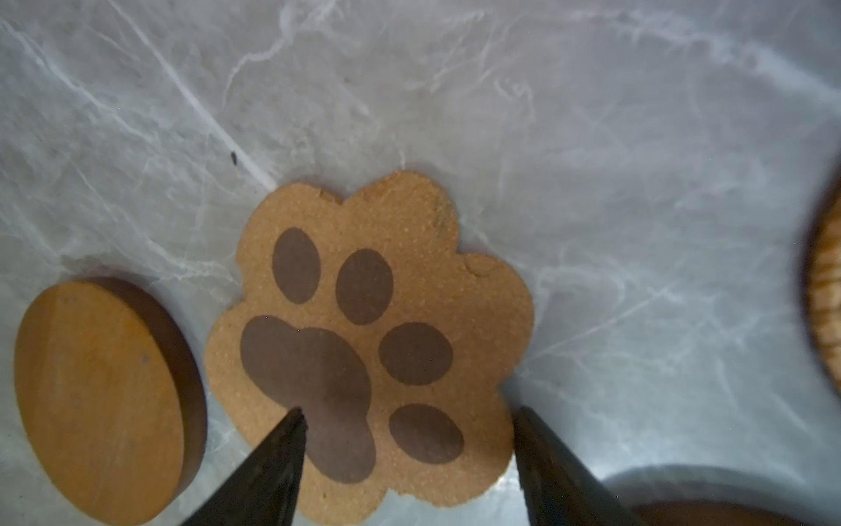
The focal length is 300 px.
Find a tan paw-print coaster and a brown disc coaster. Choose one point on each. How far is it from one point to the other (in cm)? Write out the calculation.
Tan paw-print coaster: at (368, 336), depth ~ 10.2 cm
Brown disc coaster: at (100, 400), depth ~ 13.2 cm
Gap across the image ~ 13.0 cm
Depth gap = 13.2 - 10.2 = 3.0 cm
Total distance = sqrt(gap across the image**2 + depth gap**2) = sqrt(13.0**2 + 3.0**2) = 13.3 cm
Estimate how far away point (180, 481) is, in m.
0.127
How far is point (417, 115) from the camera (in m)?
0.096
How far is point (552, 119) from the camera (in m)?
0.086
